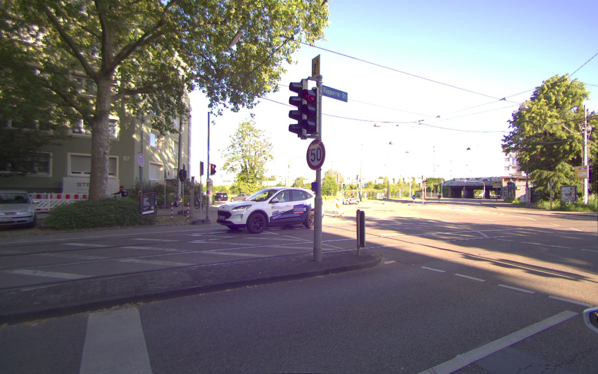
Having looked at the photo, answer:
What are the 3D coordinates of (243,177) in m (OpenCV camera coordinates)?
(-11.45, -2.24, 60.27)

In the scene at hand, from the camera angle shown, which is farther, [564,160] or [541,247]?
[564,160]

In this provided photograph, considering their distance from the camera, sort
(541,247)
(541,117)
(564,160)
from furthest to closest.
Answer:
(564,160) > (541,117) > (541,247)

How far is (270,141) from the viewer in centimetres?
5960

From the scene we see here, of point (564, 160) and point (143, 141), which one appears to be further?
point (564, 160)

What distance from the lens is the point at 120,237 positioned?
9108 mm

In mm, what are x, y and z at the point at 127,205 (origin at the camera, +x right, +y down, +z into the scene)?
(-7712, 713, 13632)

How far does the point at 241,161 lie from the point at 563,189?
4654 cm

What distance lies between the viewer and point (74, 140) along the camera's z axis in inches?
886

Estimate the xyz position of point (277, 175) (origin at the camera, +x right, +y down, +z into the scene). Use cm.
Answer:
(-241, -138, 3186)

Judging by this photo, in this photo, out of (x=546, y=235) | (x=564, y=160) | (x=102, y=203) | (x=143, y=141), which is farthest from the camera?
(x=564, y=160)

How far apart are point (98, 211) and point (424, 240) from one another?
41.6ft

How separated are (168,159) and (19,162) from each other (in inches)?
564

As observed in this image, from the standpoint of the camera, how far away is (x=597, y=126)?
34.0m

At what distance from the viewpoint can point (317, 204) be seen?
506 inches

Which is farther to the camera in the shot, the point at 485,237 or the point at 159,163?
the point at 159,163

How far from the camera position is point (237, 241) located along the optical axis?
8.63m

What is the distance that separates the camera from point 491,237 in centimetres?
1012

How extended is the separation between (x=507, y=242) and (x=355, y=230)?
5.55 m

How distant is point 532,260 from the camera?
670 cm

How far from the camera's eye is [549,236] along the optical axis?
413 inches

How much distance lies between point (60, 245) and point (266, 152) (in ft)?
180

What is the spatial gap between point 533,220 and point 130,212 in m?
20.1
